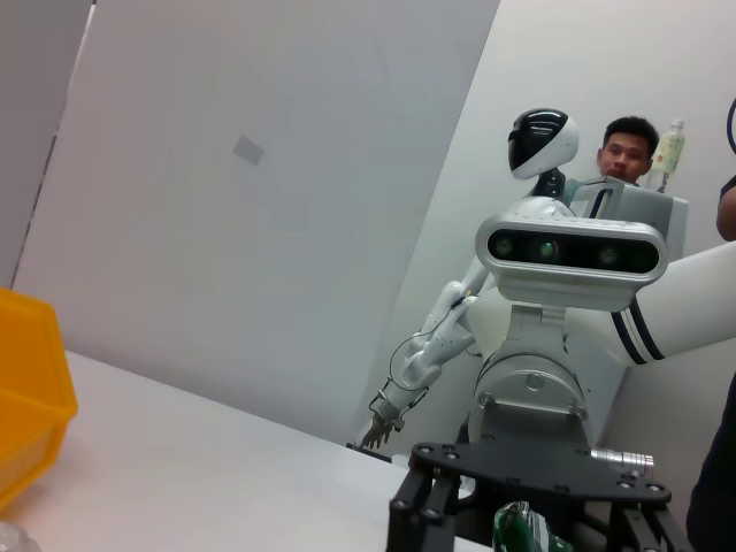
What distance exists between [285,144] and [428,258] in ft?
5.739

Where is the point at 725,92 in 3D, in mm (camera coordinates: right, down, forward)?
(1247, -638, 2416)

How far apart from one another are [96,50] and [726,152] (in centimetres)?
229.8

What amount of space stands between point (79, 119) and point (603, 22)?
2.112m

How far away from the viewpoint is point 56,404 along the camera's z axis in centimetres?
45.0

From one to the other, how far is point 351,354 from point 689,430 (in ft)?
7.047

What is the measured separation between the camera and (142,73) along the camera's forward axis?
0.738m

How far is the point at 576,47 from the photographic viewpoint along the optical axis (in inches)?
94.45

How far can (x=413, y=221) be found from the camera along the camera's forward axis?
0.763 meters

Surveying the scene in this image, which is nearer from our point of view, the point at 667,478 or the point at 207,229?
the point at 207,229

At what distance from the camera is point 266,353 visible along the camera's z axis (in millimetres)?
778

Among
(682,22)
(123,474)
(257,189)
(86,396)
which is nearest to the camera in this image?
(123,474)

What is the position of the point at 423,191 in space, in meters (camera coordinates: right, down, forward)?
(0.069, -0.095, 0.759)

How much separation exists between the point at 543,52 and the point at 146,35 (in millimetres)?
1938

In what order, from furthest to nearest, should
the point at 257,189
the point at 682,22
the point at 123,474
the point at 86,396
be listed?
1. the point at 682,22
2. the point at 257,189
3. the point at 86,396
4. the point at 123,474

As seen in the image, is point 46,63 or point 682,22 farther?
point 682,22

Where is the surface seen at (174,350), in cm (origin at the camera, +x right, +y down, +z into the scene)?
(-20.5, 7.9, 77.6)

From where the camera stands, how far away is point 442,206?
8.022 feet

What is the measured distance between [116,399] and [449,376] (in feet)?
6.276

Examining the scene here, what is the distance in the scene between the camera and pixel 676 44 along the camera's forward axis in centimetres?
240.0

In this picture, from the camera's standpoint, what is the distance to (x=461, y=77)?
74.7 centimetres

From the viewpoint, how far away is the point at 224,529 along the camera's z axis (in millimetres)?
494

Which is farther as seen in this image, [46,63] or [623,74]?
[623,74]
